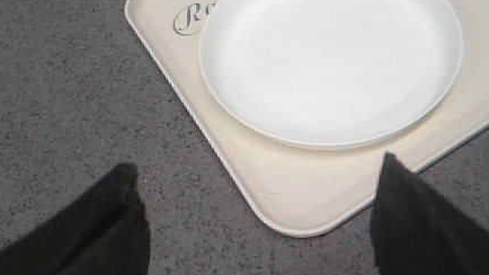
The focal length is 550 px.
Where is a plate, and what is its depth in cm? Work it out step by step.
Pixel: (329, 51)
Endpoints: (199, 50), (462, 50)
Apparent span = 462 - 199 = 263 px
Actual span ≈ 18.2 cm
Distance = focal length · actual span / apparent span = 550 · 18.2 / 263 = 38.1 cm
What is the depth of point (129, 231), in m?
0.10
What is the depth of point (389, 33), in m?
0.41
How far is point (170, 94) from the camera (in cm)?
40.2
